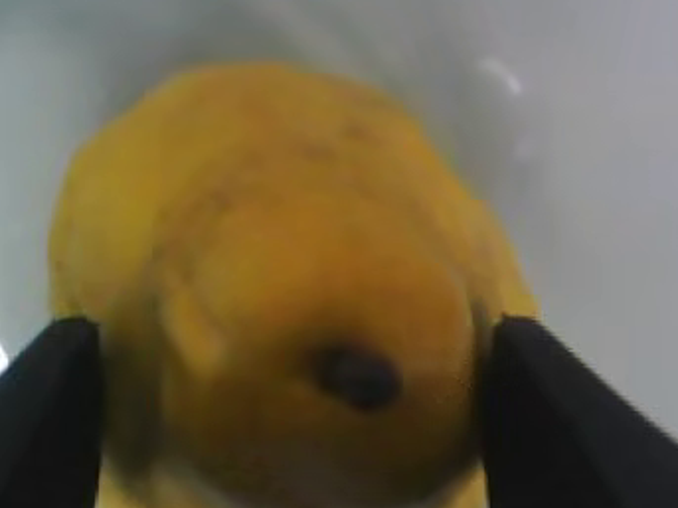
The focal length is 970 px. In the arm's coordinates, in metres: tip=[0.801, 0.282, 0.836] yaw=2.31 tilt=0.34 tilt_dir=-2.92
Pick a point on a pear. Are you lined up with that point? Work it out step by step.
Pear: pixel (287, 335)
Where the gripper would land: (295, 391)
Offset right in the image ≈ -0.005 m
Offset up in the image ≈ 0.013 m
Image right, in the arm's axes = (cos(yaw), sin(yaw)) = (cos(2.31), sin(2.31)) = (-0.674, 0.739)
Image up, in the arm's axes = (-sin(yaw), cos(yaw)) = (-0.739, -0.674)
Move = offset right × image right + offset up × image up = -0.005 × (-0.674, 0.739) + 0.013 × (-0.739, -0.674) = (-0.006, -0.012) m
Goal = tip + move = (0.801, 0.282) + (-0.006, -0.012) = (0.795, 0.270) m
Length of the move = √((-0.006)² + (-0.012)²) = 0.013 m
Lined up (within 0.02 m)? 0.013 < 0.02, so yes
